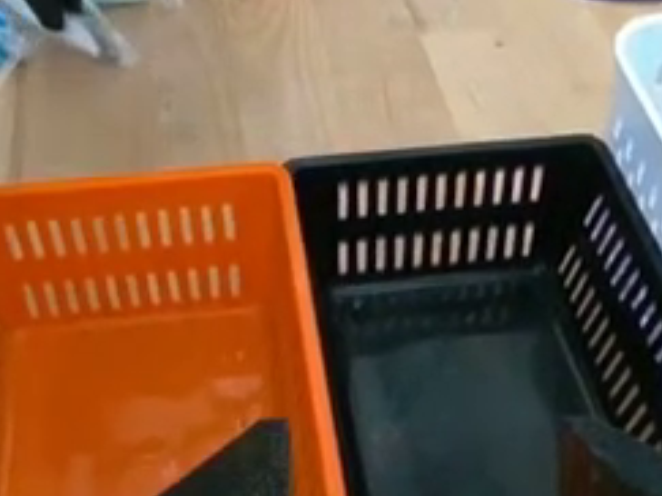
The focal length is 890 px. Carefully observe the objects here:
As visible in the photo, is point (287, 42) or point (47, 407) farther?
point (287, 42)

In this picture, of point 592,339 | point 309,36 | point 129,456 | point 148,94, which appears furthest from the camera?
point 309,36

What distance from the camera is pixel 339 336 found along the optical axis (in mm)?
305

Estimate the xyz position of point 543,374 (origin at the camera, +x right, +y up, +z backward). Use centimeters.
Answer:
(7.2, -4.3, -29.6)

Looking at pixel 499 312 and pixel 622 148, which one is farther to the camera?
pixel 499 312

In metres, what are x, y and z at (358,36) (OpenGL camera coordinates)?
(0.013, 0.103, -0.436)

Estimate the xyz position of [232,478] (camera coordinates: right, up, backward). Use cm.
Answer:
(-0.9, -2.2, -8.4)

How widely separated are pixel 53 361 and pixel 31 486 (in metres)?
0.048

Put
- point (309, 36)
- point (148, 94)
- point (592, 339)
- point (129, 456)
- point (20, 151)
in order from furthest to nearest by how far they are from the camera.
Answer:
point (309, 36) > point (148, 94) > point (20, 151) > point (592, 339) > point (129, 456)

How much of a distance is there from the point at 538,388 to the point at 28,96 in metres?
0.260

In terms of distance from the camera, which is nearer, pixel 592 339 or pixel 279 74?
pixel 592 339

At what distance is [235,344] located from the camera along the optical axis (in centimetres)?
30.3

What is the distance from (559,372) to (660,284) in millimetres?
54

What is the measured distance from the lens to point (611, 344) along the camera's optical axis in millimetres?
281

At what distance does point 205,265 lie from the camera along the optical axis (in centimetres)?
30.0

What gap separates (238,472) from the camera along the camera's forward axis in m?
0.085

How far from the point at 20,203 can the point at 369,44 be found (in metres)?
0.211

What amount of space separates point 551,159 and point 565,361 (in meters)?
0.069

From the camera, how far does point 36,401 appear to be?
0.285 meters

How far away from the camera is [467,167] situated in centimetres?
29.7

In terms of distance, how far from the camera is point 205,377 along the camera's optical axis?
29.3 centimetres

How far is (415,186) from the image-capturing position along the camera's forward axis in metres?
0.299

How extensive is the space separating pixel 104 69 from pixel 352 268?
175mm
